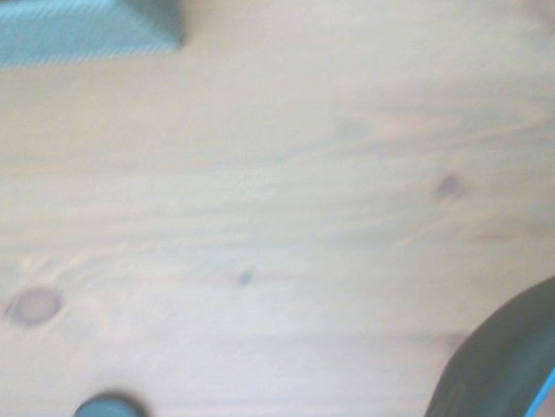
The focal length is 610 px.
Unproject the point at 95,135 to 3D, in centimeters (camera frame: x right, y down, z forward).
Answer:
(-9.8, -3.9, 33.3)

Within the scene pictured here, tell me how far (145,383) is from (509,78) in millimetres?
237

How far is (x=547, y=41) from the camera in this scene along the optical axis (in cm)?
29.1

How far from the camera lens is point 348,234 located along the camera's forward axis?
0.306m

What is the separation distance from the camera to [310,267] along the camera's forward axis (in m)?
0.309

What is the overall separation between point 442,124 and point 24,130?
222 mm

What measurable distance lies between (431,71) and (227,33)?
0.347 feet

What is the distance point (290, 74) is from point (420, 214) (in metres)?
0.096

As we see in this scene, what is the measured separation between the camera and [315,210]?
30.9 centimetres

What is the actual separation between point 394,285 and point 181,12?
0.179 meters

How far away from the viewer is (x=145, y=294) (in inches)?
12.81

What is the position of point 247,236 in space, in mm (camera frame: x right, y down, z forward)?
(-15, 14, 315)

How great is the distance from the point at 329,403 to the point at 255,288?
0.067m

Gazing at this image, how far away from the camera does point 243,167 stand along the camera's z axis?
31.6 centimetres

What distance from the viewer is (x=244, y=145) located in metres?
0.316

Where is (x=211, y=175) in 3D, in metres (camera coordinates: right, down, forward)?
(-0.034, -0.017, 0.319)

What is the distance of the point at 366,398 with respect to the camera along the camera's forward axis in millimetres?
303

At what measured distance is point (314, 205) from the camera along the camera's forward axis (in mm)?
309
